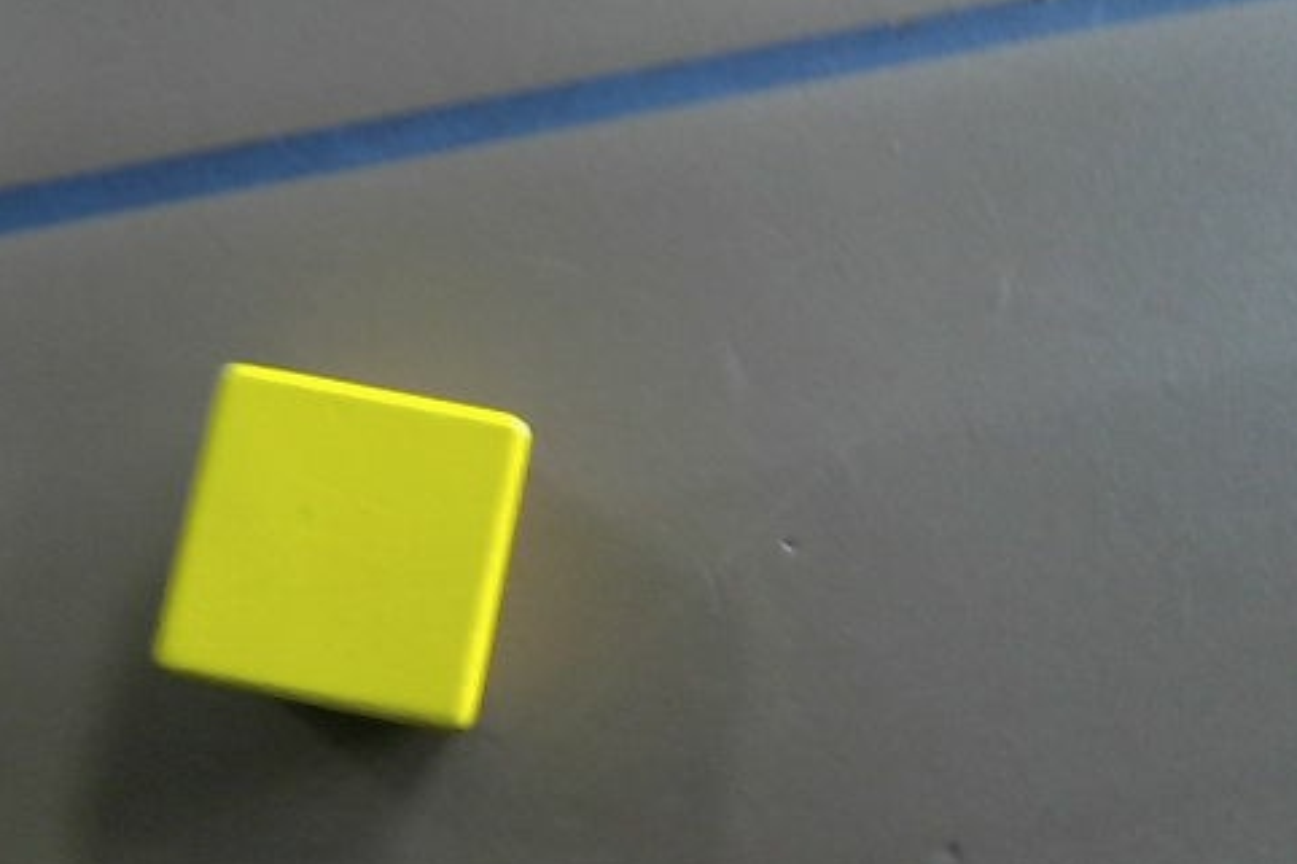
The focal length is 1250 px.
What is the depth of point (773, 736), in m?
0.24
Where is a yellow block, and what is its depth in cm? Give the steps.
Pixel: (353, 510)
Opposite edges: (190, 514), (504, 576)
Span in pixels = sqrt((504 - 190)^2 + (576 - 514)^2) = 320 px
Physical span: about 4.9 cm
Distance from the camera = focal length * physical span / span in pixels = 1250 * 4.9 / 320 = 19.1 cm
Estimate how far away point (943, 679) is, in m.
0.24
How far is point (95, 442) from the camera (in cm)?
24.3
